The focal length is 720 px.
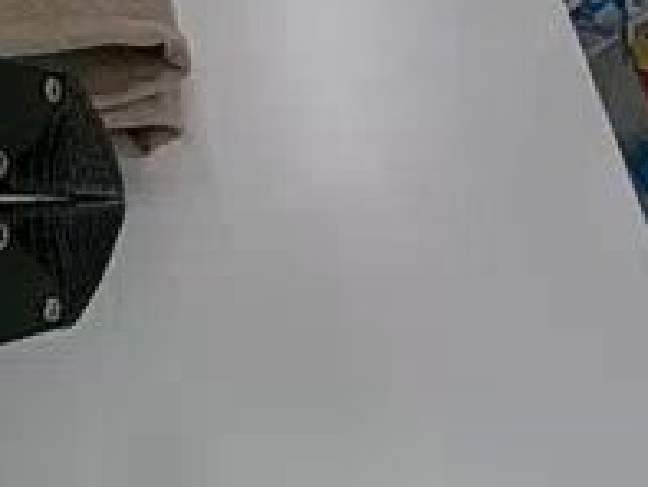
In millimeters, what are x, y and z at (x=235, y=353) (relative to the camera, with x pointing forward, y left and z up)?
(297, 36, -44)

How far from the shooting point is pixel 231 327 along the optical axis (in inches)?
11.83

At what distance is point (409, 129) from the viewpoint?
1.293ft

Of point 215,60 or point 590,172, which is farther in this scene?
point 590,172

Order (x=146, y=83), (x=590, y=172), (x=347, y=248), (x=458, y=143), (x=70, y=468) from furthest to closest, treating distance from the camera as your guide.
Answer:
1. (x=590, y=172)
2. (x=458, y=143)
3. (x=347, y=248)
4. (x=146, y=83)
5. (x=70, y=468)

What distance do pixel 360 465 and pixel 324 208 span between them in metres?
0.117

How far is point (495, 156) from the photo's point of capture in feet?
1.385

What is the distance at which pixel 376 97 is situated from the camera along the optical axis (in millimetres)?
390

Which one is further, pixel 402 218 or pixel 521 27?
pixel 521 27

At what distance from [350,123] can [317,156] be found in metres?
0.032

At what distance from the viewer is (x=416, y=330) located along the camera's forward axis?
1.139 ft

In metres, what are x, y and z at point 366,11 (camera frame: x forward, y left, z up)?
(0.411, -0.025, 0.137)

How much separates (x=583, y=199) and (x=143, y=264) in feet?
0.954

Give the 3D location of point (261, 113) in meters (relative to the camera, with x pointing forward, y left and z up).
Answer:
(0.347, 0.030, 0.064)

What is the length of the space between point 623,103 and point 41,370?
84.20 inches

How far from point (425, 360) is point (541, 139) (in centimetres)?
18.7

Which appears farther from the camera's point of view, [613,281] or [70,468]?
[613,281]

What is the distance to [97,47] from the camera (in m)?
0.290

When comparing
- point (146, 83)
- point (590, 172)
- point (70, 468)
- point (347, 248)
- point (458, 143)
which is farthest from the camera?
point (590, 172)

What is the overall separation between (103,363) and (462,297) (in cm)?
18.2

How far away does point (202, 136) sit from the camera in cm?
32.5

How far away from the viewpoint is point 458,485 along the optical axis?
32.8 cm

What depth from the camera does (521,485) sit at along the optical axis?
1.132ft
